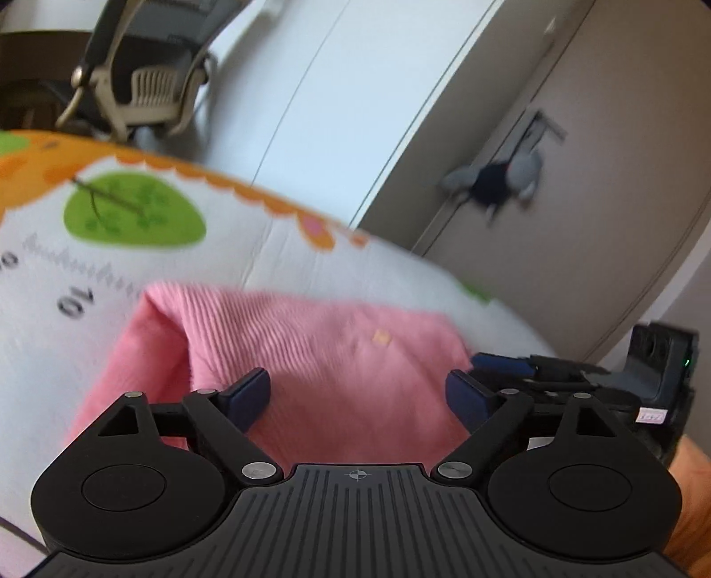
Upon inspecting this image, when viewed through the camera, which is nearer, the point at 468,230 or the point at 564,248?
the point at 564,248

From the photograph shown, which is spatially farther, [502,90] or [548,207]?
[548,207]

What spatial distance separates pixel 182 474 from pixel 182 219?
0.304m

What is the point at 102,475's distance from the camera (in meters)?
0.046

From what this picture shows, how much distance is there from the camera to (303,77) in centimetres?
79.0

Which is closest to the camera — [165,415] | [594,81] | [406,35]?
[165,415]

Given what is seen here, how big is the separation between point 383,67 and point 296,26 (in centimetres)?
36.9

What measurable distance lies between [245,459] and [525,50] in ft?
3.819

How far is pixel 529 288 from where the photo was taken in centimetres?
109.0

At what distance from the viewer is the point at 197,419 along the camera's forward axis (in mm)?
78

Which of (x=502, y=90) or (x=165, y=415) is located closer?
(x=165, y=415)

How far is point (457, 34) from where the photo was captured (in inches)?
21.82

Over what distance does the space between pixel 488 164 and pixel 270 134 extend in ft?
2.279

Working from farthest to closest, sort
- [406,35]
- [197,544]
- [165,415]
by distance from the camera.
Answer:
[406,35] → [165,415] → [197,544]

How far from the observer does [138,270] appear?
22.5 centimetres

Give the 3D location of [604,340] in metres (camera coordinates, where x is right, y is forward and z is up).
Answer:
(0.946, 1.001, -0.182)

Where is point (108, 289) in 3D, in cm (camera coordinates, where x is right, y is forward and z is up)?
(-18.3, 19.6, 0.3)

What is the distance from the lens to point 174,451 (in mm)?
61

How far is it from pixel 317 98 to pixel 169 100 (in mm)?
486

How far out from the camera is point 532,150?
883 mm

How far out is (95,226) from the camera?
0.230m

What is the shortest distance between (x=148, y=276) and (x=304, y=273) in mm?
159

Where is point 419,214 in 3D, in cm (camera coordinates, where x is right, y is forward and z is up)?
(21.1, 108.3, 26.4)
